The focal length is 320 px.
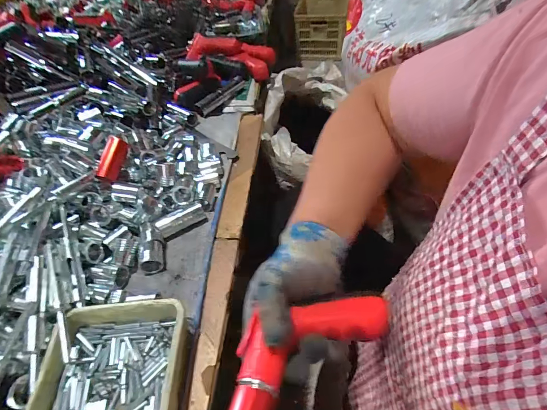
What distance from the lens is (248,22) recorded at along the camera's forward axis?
0.925 m

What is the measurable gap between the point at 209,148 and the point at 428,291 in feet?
1.336

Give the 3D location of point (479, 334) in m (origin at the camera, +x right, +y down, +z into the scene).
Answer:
(0.122, 0.077, 0.192)

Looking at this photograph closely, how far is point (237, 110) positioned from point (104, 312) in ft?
1.526

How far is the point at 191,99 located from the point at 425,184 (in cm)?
52.2

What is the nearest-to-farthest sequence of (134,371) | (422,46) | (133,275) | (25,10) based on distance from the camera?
1. (134,371)
2. (133,275)
3. (422,46)
4. (25,10)

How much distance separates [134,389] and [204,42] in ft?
2.351

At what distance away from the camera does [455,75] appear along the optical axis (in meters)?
0.262

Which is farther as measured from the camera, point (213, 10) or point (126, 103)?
point (213, 10)

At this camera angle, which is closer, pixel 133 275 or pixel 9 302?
pixel 9 302

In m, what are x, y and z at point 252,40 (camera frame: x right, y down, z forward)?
(-0.056, -0.435, 0.855)

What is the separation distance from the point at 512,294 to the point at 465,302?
3.6 centimetres

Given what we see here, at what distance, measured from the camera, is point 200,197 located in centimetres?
46.5

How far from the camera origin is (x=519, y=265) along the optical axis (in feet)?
0.586

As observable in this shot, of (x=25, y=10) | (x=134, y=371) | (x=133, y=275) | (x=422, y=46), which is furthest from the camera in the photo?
(x=25, y=10)

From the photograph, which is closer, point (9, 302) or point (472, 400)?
point (472, 400)

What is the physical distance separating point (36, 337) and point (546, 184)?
0.440 m

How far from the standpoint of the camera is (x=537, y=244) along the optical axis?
0.566 feet

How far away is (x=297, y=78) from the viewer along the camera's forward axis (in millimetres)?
807

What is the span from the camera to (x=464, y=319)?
0.678 feet

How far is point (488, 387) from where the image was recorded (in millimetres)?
168

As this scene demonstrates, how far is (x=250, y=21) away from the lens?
0.922 metres

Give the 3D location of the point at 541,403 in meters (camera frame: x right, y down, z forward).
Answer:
(0.118, 0.088, 0.143)
